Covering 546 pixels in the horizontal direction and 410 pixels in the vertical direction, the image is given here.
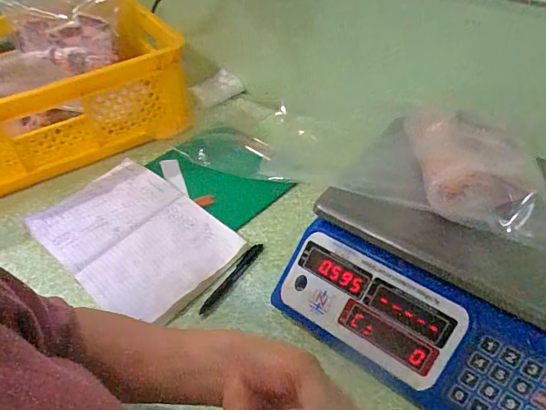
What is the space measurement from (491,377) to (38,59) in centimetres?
88.7

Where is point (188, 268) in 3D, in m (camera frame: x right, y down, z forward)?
(-0.114, 0.085, 0.518)

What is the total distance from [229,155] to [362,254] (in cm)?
35.5

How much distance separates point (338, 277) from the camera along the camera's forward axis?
0.448 metres

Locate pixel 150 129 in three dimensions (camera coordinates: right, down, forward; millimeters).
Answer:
(-221, -134, 707)

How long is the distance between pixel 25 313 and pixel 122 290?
283 mm

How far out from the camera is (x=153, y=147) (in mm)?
728

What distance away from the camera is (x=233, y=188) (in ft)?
2.160

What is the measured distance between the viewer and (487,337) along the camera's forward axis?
1.259 feet

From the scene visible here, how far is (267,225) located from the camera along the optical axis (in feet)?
1.956

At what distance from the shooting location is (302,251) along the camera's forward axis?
0.471 metres

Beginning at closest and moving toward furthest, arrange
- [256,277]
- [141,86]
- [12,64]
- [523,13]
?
[256,277] → [523,13] → [141,86] → [12,64]

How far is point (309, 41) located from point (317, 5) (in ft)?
0.327

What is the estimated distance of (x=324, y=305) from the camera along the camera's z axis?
0.449 metres

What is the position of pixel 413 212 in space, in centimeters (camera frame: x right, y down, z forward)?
(14.0, 0.8, 41.8)

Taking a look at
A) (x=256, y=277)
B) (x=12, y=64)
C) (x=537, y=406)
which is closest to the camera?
(x=537, y=406)

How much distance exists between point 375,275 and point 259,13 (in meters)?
0.572

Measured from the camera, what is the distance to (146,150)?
2.362ft

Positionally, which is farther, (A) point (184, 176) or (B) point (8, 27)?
(B) point (8, 27)

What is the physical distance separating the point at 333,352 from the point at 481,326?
147mm

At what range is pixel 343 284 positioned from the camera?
1.457ft

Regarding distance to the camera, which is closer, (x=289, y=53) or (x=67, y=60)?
(x=67, y=60)

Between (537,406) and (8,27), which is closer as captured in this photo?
(537,406)
